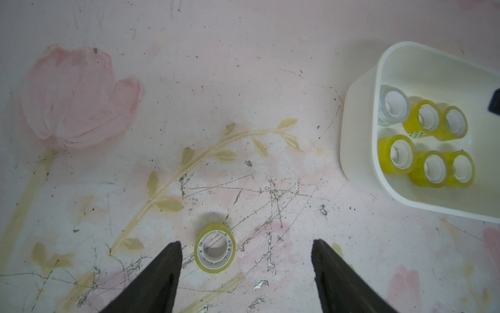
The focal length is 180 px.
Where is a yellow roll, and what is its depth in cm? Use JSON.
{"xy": [396, 148], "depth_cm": 24.4}
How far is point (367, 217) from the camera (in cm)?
23.0
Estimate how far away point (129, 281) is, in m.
0.177
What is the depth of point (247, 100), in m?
0.219
